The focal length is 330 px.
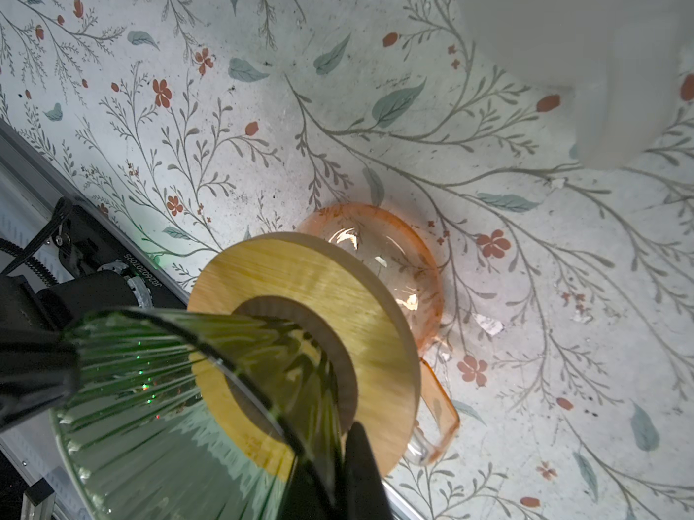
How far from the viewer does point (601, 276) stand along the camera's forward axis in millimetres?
165

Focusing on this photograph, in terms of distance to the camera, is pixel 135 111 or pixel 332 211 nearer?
pixel 332 211

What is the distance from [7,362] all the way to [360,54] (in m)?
0.186

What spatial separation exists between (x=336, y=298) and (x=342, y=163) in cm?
11.3

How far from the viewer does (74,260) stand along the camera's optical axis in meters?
0.318

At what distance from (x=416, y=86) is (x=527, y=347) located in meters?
0.146

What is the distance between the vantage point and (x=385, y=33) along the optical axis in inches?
6.76

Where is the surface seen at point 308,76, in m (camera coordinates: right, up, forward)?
(-0.023, 0.102, 0.193)

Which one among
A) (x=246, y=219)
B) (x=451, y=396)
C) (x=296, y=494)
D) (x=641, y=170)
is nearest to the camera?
(x=296, y=494)

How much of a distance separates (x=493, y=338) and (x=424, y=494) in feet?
0.422

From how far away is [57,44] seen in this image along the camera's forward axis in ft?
0.869

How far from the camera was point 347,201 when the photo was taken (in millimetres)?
205

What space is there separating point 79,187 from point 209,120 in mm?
175

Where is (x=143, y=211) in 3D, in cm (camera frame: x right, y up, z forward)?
(-17.4, 3.9, 27.8)

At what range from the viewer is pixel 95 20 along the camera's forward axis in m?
0.243

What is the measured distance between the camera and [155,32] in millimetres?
226

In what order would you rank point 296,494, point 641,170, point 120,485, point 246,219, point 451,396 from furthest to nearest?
point 246,219, point 451,396, point 641,170, point 120,485, point 296,494

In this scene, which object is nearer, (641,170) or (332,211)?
(641,170)

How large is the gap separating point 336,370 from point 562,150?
14.1cm

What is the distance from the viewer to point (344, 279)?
107mm

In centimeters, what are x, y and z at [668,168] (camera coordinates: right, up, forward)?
(13.8, 3.7, 14.5)

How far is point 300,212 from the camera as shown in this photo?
221 millimetres

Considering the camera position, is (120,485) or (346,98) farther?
(346,98)
